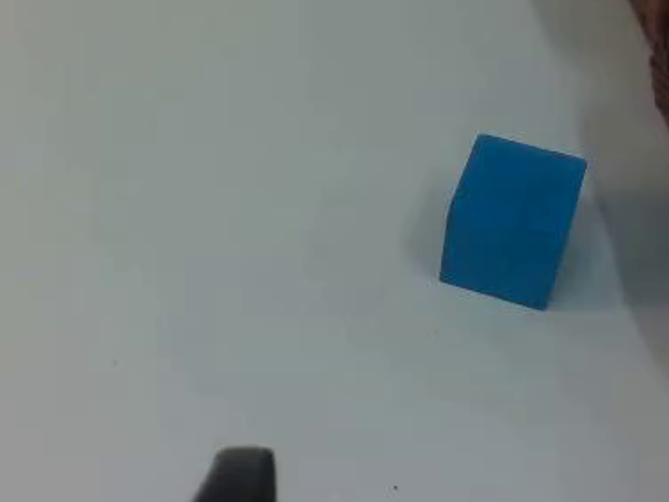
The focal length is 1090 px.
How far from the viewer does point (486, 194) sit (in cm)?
46.2

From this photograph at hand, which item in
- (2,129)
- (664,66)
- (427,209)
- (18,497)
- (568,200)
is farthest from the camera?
(2,129)

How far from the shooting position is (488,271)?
477 millimetres

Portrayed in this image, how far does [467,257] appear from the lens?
0.475 meters

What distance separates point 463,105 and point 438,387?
17.1 cm

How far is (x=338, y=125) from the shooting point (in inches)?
21.98

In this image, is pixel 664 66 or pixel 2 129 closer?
pixel 664 66

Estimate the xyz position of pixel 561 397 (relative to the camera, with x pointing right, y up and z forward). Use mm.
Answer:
(94, -61, 458)

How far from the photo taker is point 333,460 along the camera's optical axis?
1.443 ft

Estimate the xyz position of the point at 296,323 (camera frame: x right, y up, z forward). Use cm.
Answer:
(-1.7, -3.2, 48.2)

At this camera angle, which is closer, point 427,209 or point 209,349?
point 209,349

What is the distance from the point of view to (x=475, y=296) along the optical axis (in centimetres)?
49.1

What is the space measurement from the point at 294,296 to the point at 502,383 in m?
0.099

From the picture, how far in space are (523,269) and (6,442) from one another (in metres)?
0.227

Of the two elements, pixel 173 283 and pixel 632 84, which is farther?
pixel 632 84

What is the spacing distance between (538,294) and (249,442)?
5.51 inches

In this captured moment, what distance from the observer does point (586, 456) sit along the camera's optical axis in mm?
441

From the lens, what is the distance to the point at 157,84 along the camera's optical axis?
578mm

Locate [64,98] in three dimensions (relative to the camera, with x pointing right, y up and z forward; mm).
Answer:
(-142, 80, 572)

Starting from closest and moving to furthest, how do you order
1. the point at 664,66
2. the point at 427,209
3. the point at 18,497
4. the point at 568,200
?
the point at 18,497
the point at 568,200
the point at 664,66
the point at 427,209

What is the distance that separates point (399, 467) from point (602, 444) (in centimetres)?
8.2

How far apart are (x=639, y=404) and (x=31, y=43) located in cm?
37.2

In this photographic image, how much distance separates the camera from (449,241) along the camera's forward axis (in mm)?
472
